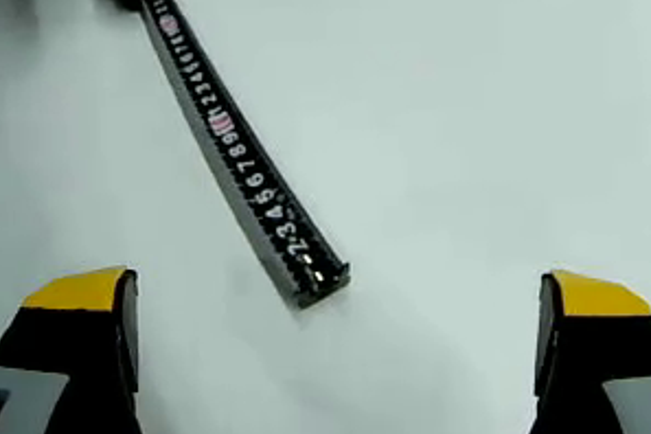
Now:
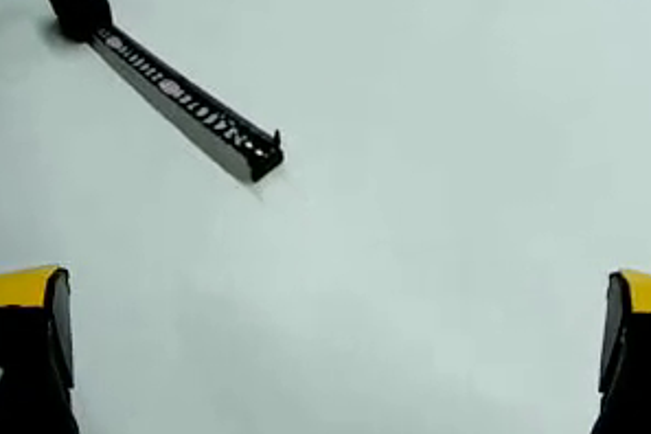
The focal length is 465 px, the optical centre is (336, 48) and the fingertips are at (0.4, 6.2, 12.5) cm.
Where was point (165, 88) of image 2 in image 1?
[201, 97]
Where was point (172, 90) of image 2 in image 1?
[207, 101]
